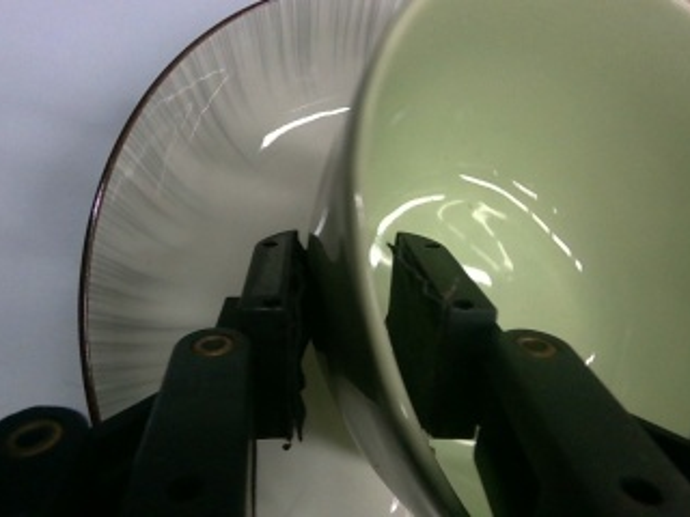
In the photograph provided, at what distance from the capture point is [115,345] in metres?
0.086

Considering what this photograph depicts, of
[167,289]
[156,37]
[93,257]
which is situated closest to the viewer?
[93,257]

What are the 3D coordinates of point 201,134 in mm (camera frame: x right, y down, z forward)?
(-35, -30, 110)

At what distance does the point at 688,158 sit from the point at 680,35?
27 millimetres

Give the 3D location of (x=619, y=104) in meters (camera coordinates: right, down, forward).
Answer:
(0.063, -0.036, 0.113)

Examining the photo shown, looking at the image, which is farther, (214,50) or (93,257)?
(214,50)

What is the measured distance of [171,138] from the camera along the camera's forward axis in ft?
0.335

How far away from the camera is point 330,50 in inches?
5.25

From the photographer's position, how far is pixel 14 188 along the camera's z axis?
0.108 metres

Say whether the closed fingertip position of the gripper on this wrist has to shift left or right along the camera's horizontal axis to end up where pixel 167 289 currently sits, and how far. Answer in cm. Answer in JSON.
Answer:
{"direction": "left", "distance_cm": 3.6}

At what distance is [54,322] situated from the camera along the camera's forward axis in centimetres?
10.4

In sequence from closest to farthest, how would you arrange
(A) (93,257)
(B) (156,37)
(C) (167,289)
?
(A) (93,257) → (C) (167,289) → (B) (156,37)

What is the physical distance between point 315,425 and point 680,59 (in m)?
0.114

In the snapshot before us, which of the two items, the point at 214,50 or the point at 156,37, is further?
the point at 156,37

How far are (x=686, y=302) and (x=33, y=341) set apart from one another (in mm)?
154

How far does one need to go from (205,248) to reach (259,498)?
0.195ft

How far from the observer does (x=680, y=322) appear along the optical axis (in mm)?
119

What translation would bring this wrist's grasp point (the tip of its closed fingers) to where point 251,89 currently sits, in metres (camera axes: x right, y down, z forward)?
(-0.020, -0.040, 0.012)

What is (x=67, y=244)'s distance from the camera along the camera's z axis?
4.32 inches

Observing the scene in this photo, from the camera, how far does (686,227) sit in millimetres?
117

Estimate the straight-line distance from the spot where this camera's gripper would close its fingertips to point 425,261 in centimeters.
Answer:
3.0

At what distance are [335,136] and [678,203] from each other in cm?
8.8

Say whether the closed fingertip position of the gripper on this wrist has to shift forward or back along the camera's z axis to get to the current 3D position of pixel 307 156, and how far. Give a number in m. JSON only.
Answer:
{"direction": "forward", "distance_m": 0.027}

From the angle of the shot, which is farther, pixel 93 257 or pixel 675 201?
pixel 675 201

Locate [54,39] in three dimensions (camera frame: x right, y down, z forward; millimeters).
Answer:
(-80, -61, 122)

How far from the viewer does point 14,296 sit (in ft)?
0.334
